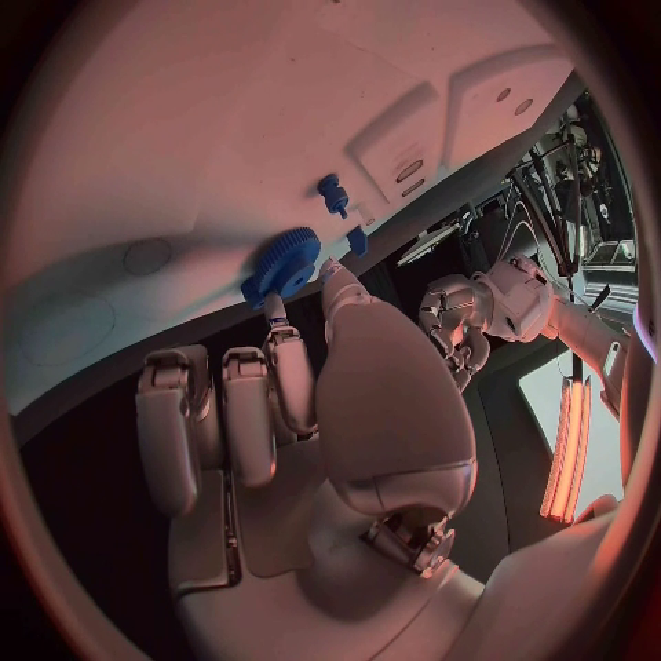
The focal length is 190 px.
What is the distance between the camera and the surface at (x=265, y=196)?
8.2 cm.
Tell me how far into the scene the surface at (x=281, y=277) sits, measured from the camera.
13.6 cm.
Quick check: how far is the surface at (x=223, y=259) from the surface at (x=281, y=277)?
4.4 cm.
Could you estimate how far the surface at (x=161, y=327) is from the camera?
11.6 cm.
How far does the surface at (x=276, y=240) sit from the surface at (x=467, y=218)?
149.6 cm.
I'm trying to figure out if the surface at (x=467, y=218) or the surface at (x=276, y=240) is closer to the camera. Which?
The surface at (x=276, y=240).
